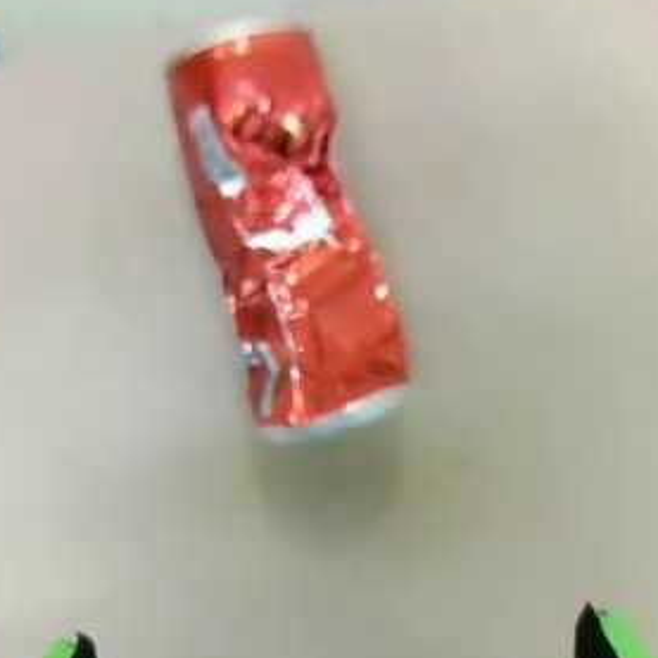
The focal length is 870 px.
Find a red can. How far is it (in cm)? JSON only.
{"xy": [283, 262], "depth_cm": 25.5}
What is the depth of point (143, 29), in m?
0.287
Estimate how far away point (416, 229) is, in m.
0.301
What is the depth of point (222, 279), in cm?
27.4
